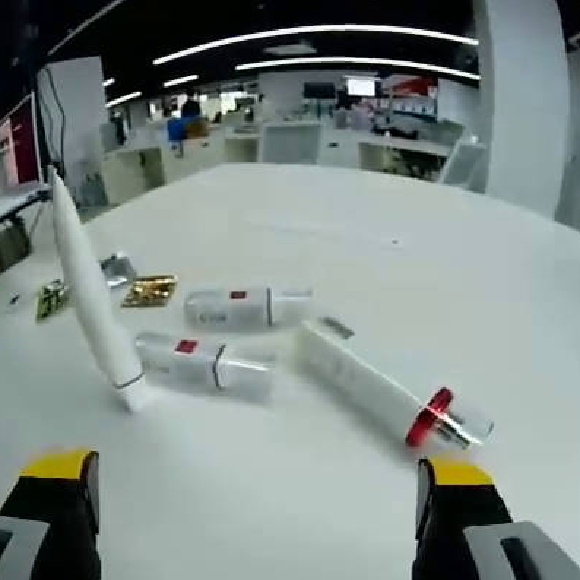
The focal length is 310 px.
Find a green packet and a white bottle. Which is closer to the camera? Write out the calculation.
Green packet: at (54, 294), depth ~ 40.4 cm
White bottle: at (243, 308), depth ~ 28.9 cm
Comparison: 28.9 < 40.4
Closer: white bottle
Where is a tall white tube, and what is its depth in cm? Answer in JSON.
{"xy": [108, 342], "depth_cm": 19.0}
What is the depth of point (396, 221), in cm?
51.1
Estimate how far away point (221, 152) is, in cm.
247.1
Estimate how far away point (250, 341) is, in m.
0.289
